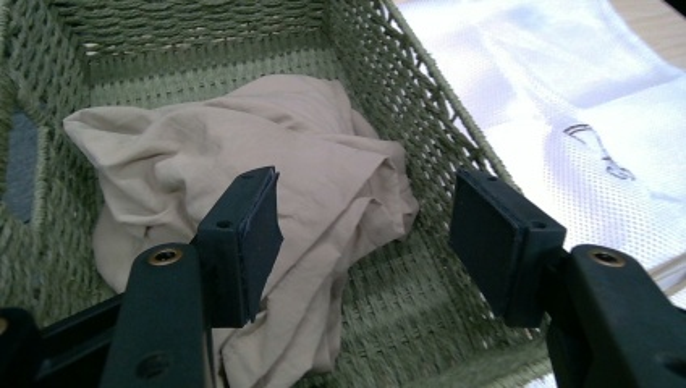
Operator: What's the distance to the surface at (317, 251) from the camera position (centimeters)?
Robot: Roughly 19.2 cm
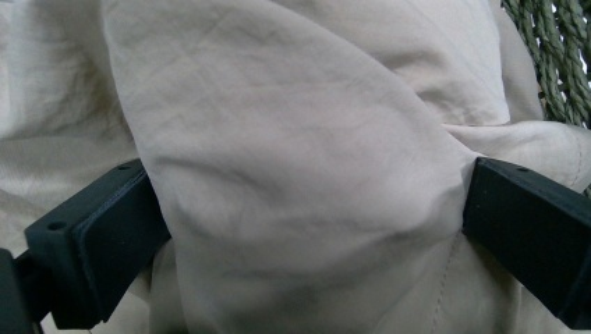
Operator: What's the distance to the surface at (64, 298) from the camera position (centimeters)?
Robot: Roughly 6.1 cm
